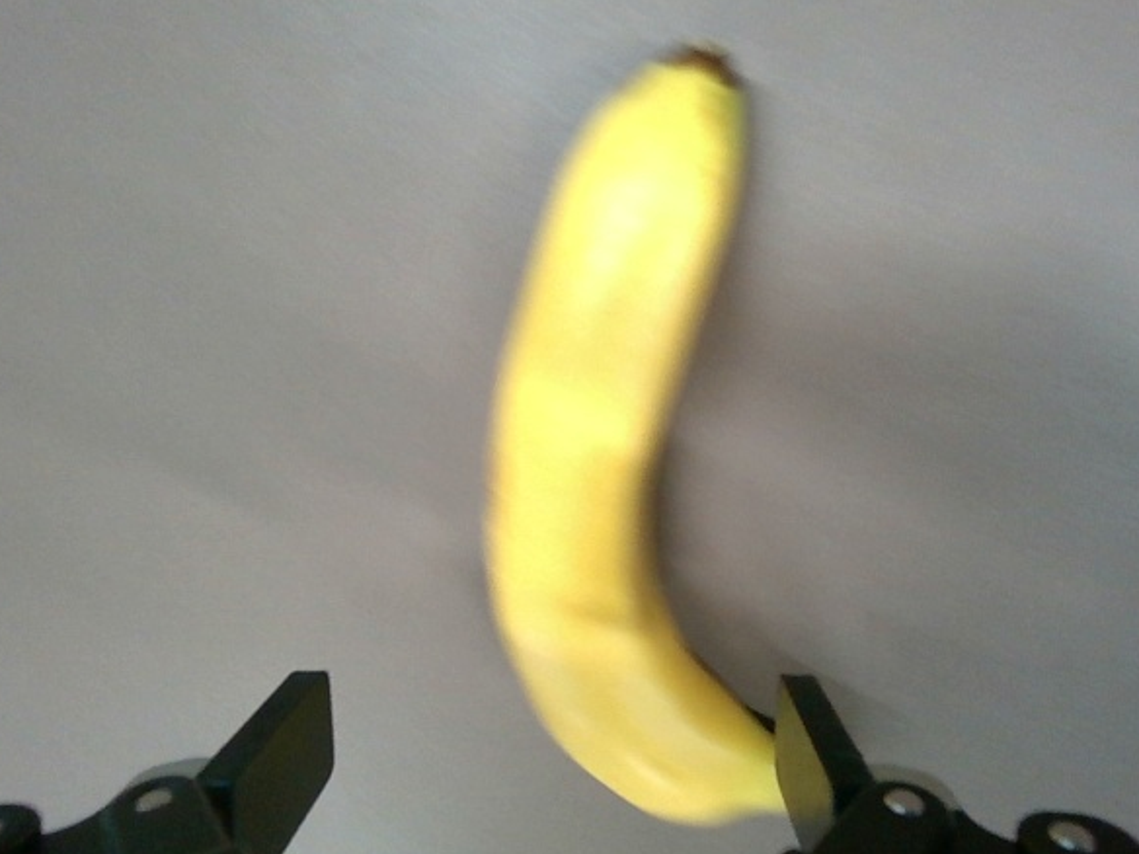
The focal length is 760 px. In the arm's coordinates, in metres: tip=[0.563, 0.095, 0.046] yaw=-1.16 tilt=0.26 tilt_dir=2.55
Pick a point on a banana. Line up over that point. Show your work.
Banana: at (605, 461)
Where the gripper would land: (571, 677)
Offset right in the image ≈ 0.009 m
Offset up in the image ≈ 0.053 m
Image right, in the arm's axes = (cos(yaw), sin(yaw)) = (cos(-1.16), sin(-1.16)) = (0.399, -0.917)
Image up, in the arm's axes = (-sin(yaw), cos(yaw)) = (0.917, 0.399)
Move = offset right × image right + offset up × image up = 0.009 × (0.399, -0.917) + 0.053 × (0.917, 0.399) = (0.052, 0.013) m
Target = tip + move = (0.563, 0.095) + (0.052, 0.013) = (0.615, 0.108) m
Distance to move = √(0.052² + 0.013²) = 0.054 m
Lined up already (within 0.02 m)? 0.054 ≥ 0.02, so no
